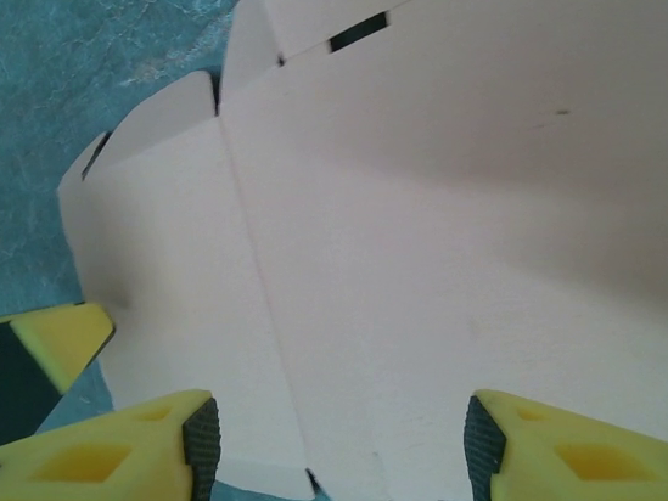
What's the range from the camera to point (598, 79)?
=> It's roughly 11.1 centimeters from the lens.
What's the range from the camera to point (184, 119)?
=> It's roughly 19.0 centimeters from the lens.
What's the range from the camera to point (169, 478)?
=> It's roughly 7.2 centimeters from the lens.
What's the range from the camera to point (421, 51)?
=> It's roughly 13.1 centimeters from the lens.
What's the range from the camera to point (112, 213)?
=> It's roughly 23.2 centimeters from the lens.
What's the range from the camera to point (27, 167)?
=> It's roughly 31.6 centimeters from the lens.
